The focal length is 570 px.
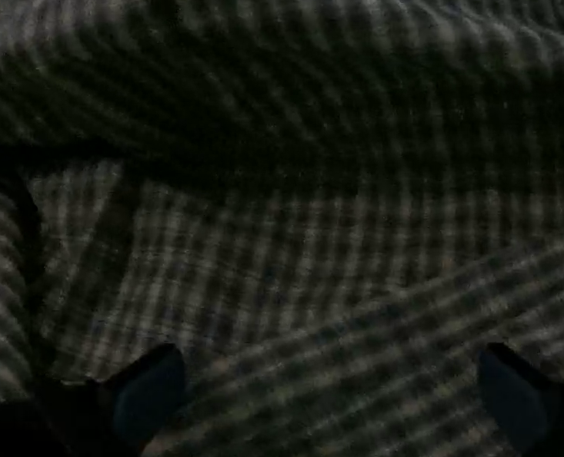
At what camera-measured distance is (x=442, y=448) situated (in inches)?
6.39

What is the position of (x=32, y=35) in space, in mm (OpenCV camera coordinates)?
(-90, -67, 182)

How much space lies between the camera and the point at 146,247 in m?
0.21

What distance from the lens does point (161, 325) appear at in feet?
0.64

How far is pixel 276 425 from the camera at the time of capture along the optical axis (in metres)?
0.17

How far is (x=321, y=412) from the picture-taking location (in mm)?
171

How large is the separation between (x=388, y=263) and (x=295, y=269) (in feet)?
0.11

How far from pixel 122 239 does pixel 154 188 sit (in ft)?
0.08

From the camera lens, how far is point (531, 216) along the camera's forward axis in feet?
0.60

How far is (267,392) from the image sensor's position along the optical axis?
17.3cm

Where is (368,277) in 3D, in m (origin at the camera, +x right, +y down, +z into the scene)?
(0.029, 0.017, 0.193)

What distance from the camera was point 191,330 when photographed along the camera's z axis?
0.19 meters

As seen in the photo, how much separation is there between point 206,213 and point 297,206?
0.111 ft

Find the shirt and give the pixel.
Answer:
(363, 78)
